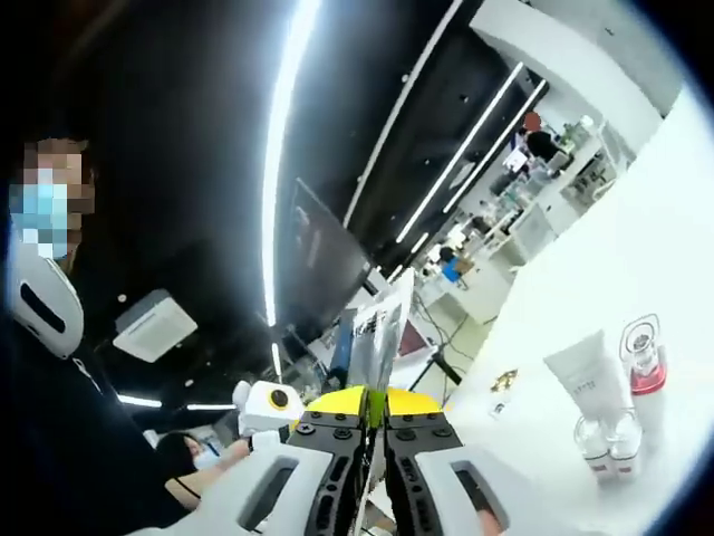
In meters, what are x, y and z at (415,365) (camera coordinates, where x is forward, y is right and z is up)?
(0.708, 0.140, -0.283)

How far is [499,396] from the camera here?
0.416 m

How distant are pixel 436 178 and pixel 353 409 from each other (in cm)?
516.2

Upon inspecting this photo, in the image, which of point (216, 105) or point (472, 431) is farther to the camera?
point (216, 105)

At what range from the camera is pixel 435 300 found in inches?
131.93

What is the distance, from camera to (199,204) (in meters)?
1.690

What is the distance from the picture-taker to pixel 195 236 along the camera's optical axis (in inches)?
74.63

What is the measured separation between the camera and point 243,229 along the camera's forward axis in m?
2.326

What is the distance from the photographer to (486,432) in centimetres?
34.3

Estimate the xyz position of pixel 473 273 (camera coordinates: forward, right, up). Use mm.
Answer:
(2594, 1200, 52)

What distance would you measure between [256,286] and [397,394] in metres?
3.504

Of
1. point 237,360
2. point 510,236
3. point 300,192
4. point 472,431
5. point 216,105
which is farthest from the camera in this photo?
point 237,360

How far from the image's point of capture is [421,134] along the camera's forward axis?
319.2cm

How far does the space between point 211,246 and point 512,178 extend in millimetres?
5433

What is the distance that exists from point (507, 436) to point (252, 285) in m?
3.425

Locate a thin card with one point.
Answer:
(375,329)

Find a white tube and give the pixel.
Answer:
[585,382]

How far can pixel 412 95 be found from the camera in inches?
94.91

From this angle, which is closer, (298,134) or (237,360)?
(298,134)
